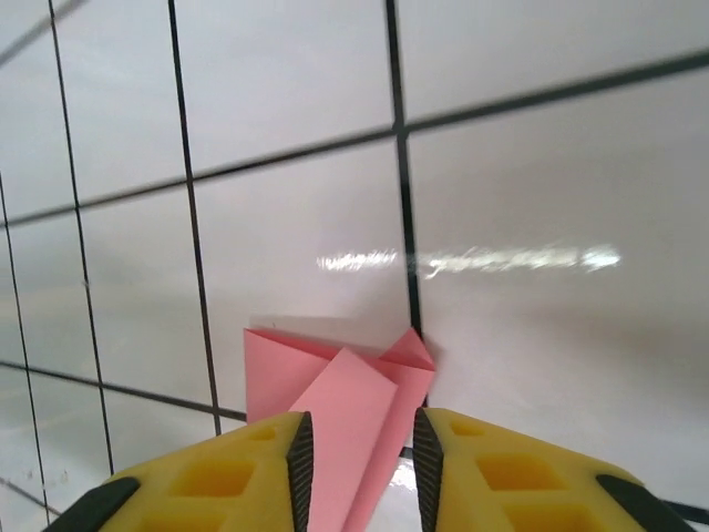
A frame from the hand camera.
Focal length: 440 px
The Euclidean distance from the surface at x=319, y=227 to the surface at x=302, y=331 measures 3.8 cm.
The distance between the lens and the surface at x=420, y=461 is 9.3 cm.
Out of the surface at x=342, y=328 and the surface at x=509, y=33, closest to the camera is the surface at x=509, y=33.
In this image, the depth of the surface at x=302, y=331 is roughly 15.8 cm.
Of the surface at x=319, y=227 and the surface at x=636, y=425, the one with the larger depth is the surface at x=319, y=227.
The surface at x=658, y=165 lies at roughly 9.6 cm from the camera.
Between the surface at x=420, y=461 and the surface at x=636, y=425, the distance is 5.5 cm.
